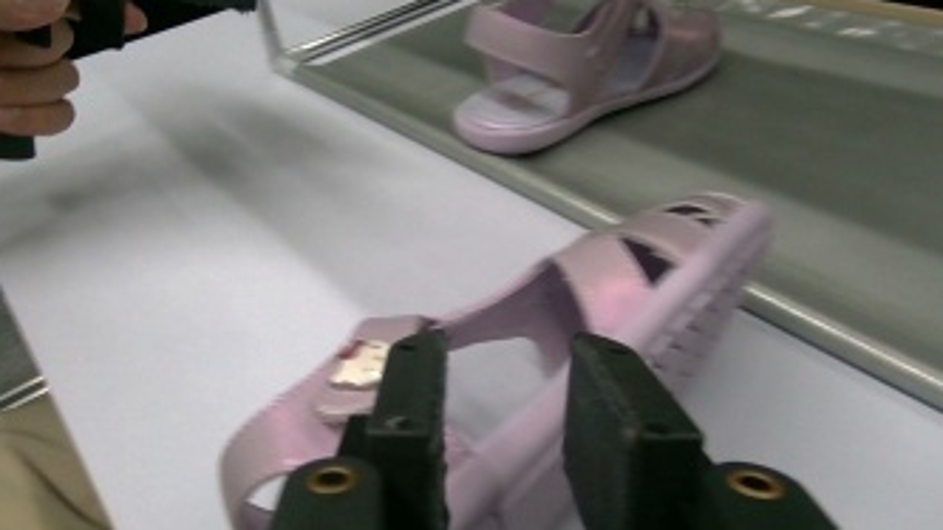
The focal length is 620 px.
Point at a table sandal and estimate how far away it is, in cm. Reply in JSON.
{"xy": [641, 284], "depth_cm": 14.2}
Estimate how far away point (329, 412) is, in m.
0.130
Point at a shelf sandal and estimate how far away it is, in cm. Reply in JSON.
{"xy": [536, 100], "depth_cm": 31.3}
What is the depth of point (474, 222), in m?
0.283
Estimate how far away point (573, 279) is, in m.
0.148
